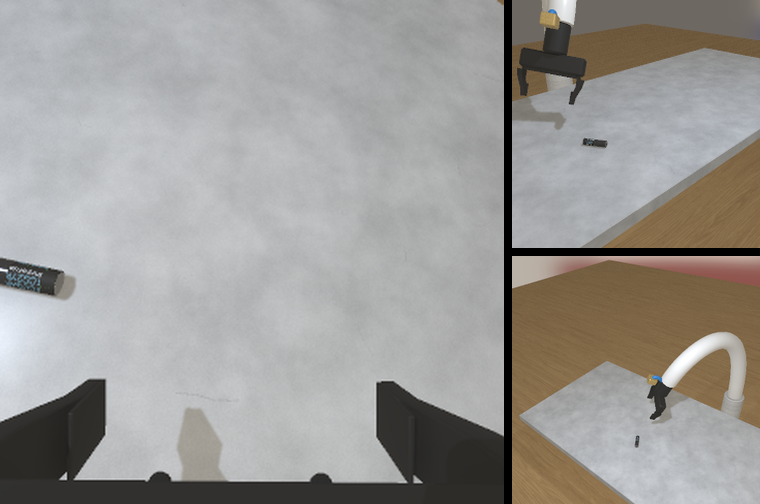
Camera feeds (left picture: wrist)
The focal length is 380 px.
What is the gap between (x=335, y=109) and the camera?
30.7 centimetres

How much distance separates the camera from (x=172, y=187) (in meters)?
0.253

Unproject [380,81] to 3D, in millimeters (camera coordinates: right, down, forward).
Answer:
(111, -147, 328)

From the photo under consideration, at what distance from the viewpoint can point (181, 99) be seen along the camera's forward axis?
27.9 centimetres

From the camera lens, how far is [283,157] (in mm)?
280

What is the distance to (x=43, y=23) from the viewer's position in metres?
0.278

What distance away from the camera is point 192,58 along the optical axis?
0.295m

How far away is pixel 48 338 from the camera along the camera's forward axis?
0.208 m

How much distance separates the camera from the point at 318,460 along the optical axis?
0.708 feet

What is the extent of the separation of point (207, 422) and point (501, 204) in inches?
10.76

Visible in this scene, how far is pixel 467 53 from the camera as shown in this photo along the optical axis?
36.5cm

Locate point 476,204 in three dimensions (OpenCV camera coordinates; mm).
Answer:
(174, -37, 301)

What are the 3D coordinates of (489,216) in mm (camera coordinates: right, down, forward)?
(183, -28, 300)
